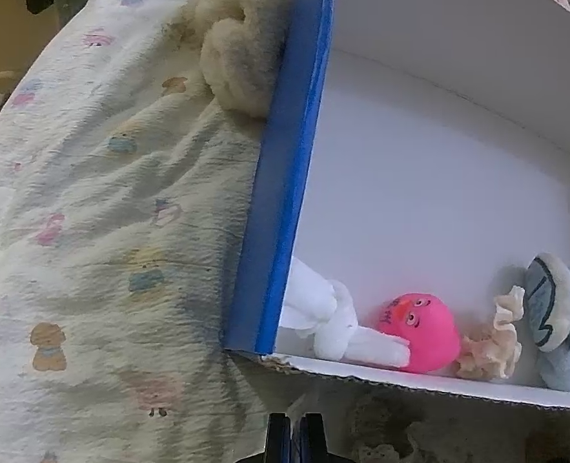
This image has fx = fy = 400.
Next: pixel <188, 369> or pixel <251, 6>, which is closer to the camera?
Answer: pixel <188, 369>
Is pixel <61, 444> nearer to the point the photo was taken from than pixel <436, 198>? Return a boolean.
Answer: true
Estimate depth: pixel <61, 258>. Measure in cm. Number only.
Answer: 19.3
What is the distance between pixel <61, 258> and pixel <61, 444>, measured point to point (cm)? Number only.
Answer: 9.8
